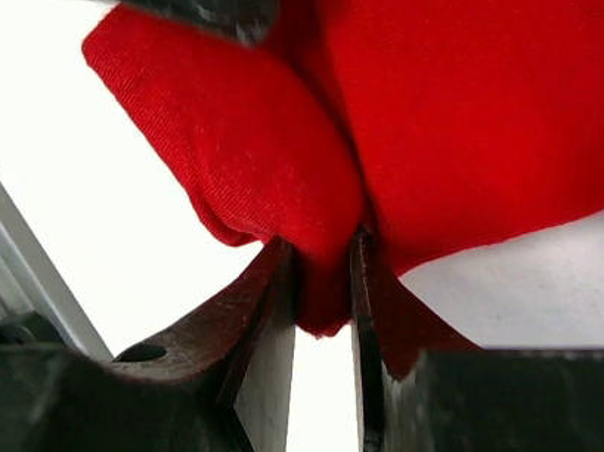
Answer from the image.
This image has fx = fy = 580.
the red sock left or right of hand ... right
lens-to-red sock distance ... 11 centimetres
